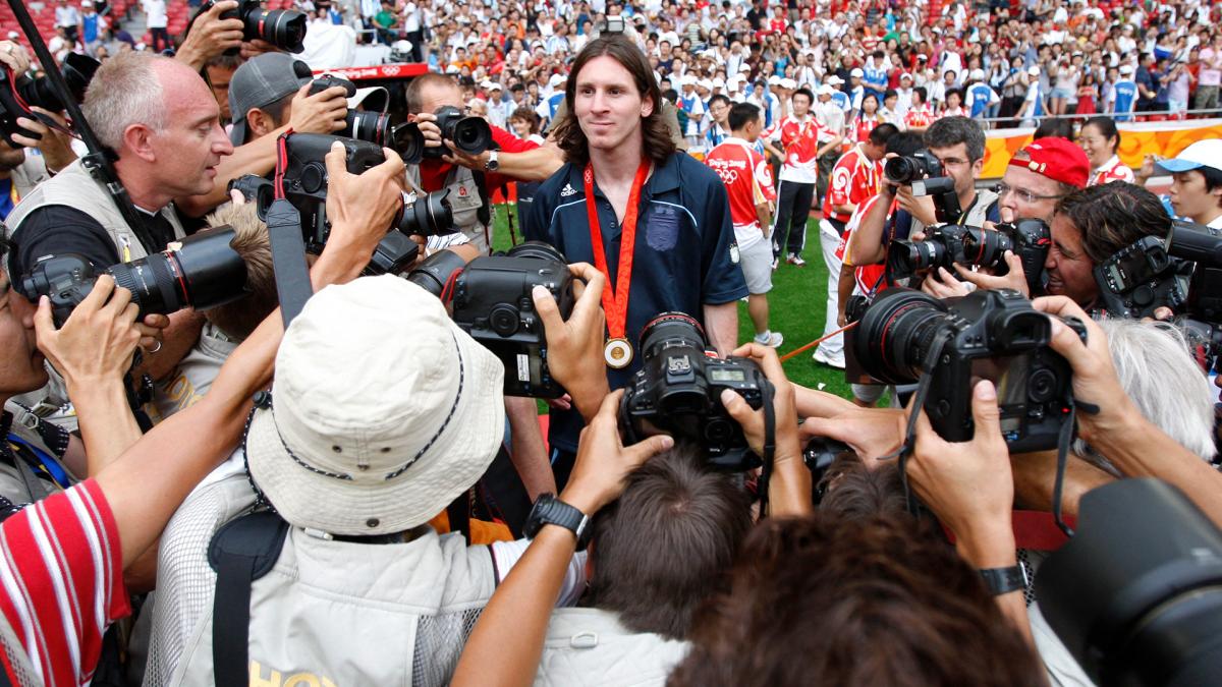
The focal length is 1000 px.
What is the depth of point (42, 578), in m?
0.977
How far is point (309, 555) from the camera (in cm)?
99.7
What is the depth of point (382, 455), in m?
0.969
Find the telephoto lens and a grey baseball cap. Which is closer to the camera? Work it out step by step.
Telephoto lens: at (148, 278), depth ~ 124.0 cm
Grey baseball cap: at (263, 86), depth ~ 212.2 cm
Depths: 124.0 < 212.2
Answer: telephoto lens
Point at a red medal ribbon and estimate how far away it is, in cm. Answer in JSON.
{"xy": [625, 249], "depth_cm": 177.6}
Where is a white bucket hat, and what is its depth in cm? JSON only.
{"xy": [375, 412], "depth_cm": 92.7}
